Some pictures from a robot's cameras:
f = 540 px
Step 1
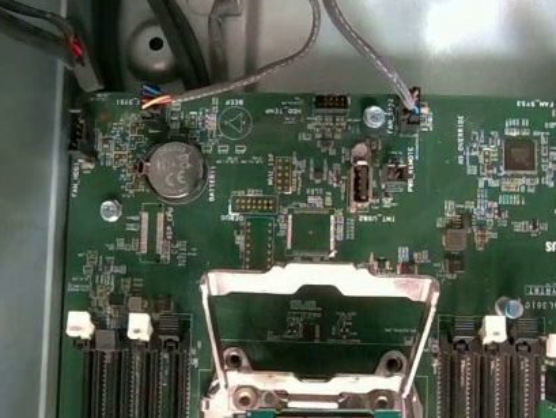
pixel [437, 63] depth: 0.21 meters
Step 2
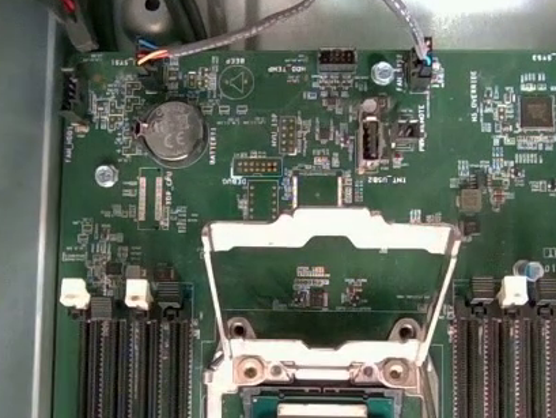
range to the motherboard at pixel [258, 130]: 0.19 meters
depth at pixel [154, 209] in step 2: 0.19 meters
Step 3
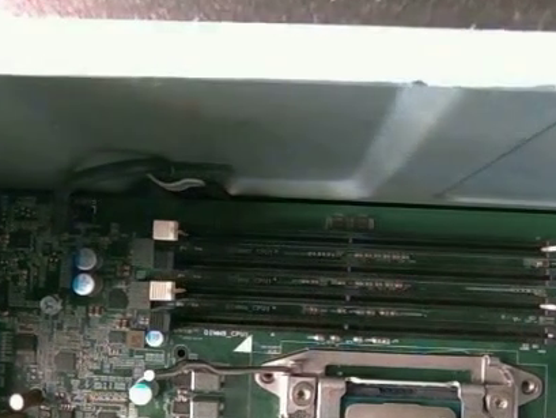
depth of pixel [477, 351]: 0.19 meters
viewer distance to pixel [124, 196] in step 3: 0.20 meters
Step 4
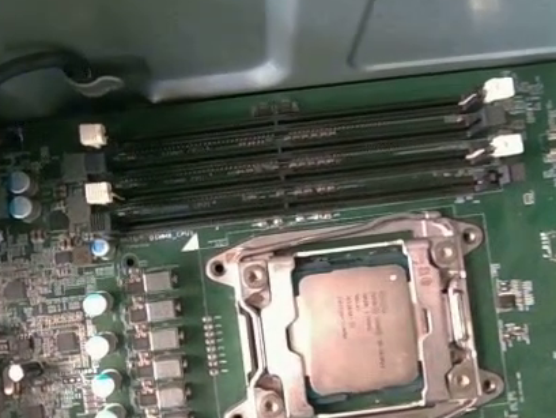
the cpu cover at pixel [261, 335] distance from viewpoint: 0.19 meters
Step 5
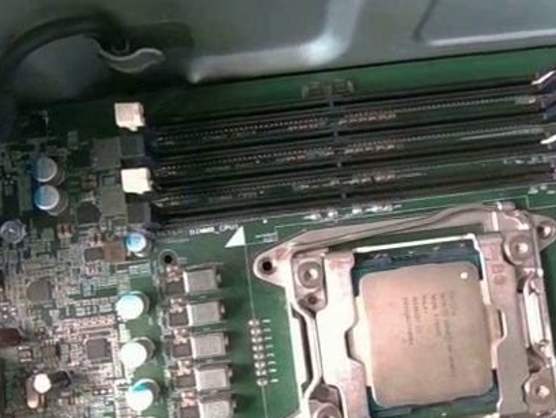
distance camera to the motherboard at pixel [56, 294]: 0.18 meters
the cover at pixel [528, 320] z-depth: 0.17 meters
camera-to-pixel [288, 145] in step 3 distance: 0.15 meters
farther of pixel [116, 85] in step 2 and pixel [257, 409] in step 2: pixel [116, 85] in step 2
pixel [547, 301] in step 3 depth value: 0.19 meters
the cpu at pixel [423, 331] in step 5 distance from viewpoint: 0.17 meters
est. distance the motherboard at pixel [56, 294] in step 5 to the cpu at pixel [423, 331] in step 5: 0.12 meters
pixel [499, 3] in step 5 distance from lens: 0.16 meters
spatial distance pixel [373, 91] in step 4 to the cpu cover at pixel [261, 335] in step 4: 0.10 meters
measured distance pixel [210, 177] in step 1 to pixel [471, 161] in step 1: 0.09 meters
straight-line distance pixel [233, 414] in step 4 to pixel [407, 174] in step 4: 0.11 meters
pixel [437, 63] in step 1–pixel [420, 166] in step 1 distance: 0.05 meters
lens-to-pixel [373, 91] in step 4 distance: 0.21 meters
